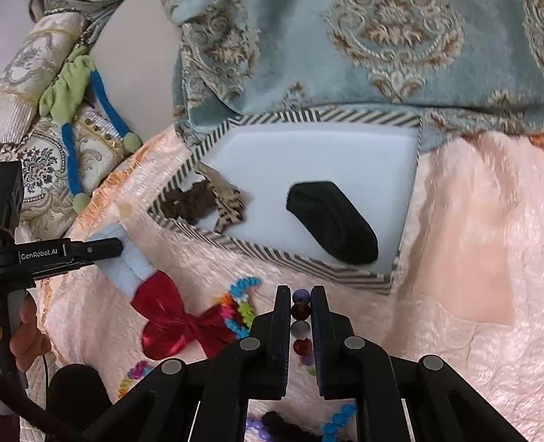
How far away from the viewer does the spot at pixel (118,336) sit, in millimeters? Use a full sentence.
The camera sees the spot at pixel (118,336) at a depth of 247 millimetres.
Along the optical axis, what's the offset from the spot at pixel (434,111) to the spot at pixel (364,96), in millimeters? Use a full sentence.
The depth of the spot at pixel (364,96) minus the depth of the spot at pixel (434,111) comes out to 43 millimetres.
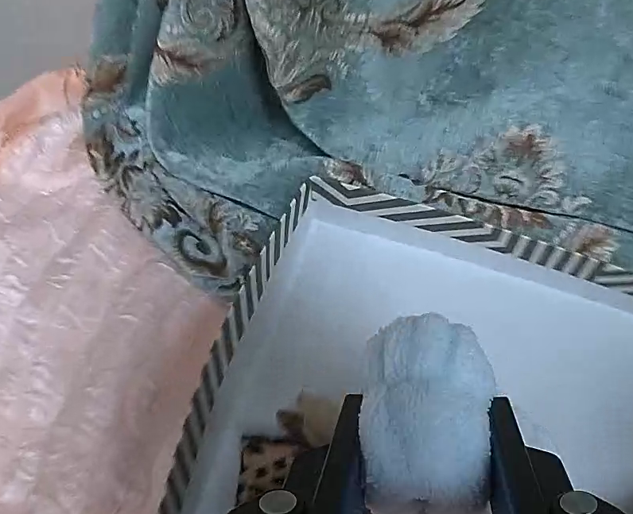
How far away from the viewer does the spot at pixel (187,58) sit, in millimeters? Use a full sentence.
The camera sees the spot at pixel (187,58) at a depth of 271 millimetres.
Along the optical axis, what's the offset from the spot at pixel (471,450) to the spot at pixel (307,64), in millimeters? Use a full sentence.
The depth of the spot at pixel (307,64) minus the depth of the spot at pixel (471,450) comes out to 186 millimetres.
